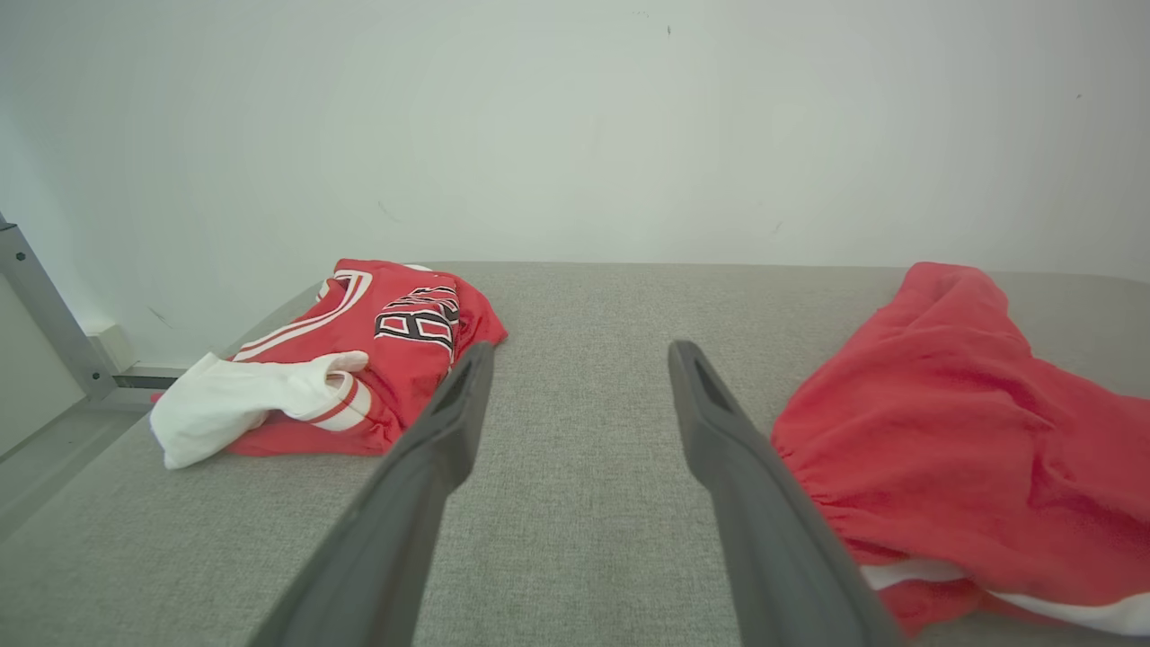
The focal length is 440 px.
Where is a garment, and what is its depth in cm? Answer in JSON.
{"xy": [333, 380], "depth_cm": 23.8}
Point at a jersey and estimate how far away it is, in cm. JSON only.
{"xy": [401, 313], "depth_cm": 29.3}
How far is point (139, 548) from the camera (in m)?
0.21
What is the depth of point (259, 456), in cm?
25.8
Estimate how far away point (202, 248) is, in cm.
71.2
